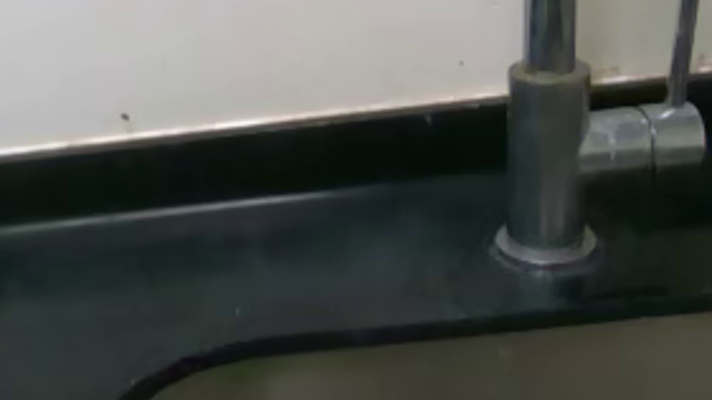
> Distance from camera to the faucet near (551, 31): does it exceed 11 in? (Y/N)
Y.
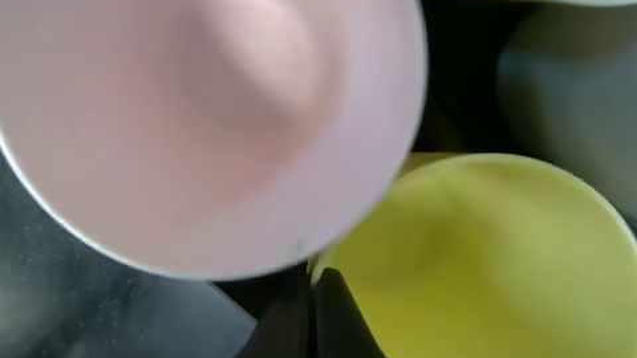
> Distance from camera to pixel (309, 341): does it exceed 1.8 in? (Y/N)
Y.
